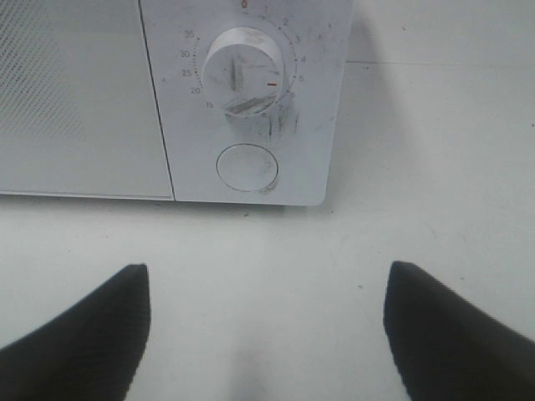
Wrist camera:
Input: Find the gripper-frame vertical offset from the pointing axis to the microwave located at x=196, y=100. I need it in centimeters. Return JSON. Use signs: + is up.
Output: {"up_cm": 3.6}
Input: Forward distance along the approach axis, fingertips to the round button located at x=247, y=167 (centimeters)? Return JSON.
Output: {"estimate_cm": 12.8}
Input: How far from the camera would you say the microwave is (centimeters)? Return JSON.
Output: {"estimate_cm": 21.5}
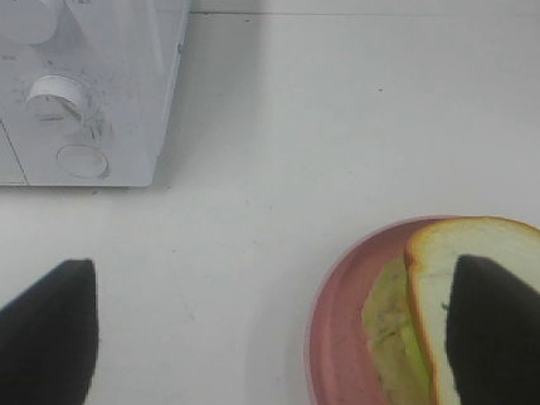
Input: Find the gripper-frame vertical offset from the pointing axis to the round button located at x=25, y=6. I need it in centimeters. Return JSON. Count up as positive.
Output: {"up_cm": 1.8}
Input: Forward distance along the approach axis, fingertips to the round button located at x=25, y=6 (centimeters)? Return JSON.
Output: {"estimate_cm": 24.2}
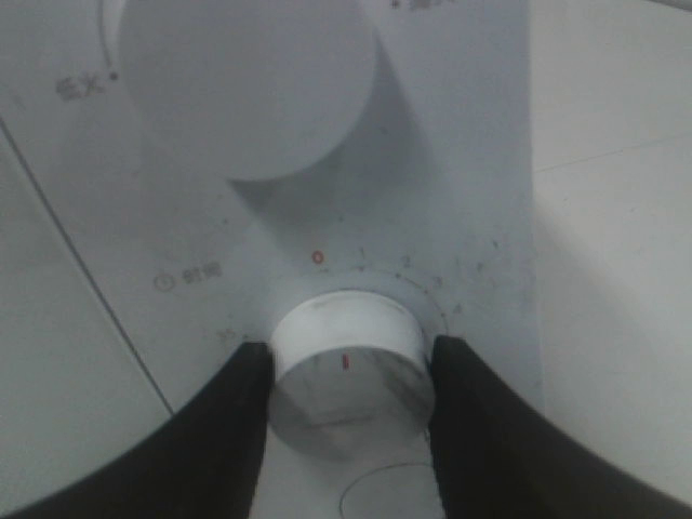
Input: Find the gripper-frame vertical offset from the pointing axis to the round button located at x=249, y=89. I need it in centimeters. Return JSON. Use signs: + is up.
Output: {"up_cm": 6.4}
